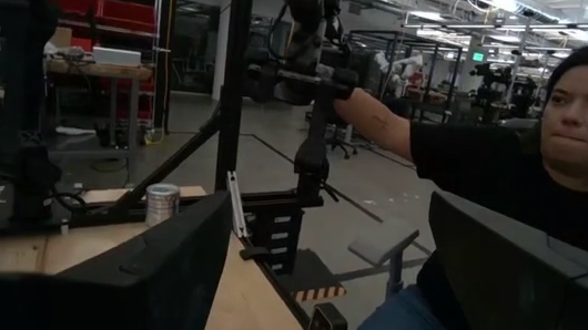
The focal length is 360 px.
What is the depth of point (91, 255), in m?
0.614
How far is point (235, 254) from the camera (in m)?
0.686
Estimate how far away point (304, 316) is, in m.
0.541
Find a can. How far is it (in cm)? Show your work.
Position in the image: (163, 193)
Opposite edges: (147, 204), (178, 205)
Span in the image = √((178 - 147)² + (205 - 204)²) = 31 px
Physical span ≈ 4.8 cm
Depth = focal length × physical span / span in the image = 360 × 4.8 / 31 = 55.7 cm
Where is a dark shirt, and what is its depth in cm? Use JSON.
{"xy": [472, 157], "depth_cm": 69.3}
